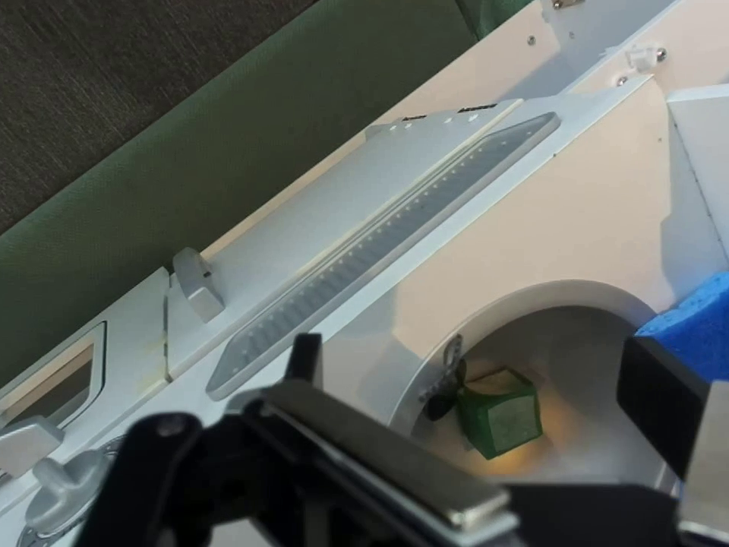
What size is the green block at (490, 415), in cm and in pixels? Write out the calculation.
Physical span ≈ 4.2 cm
Opposite edges: (461, 426), (537, 400)
Span in the image = √((537 - 461)² + (426 - 400)²) = 80 px
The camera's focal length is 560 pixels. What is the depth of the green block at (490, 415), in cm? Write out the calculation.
Depth = focal length × physical span / span in the image = 560 × 4.2 / 80 = 29.4 cm
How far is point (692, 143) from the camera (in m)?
0.231
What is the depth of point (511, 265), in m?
0.217
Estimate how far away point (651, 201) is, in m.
0.235
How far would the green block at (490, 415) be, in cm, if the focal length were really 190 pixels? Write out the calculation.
Depth = focal length × physical span / span in the image = 190 × 4.2 / 80 = 10.0 cm
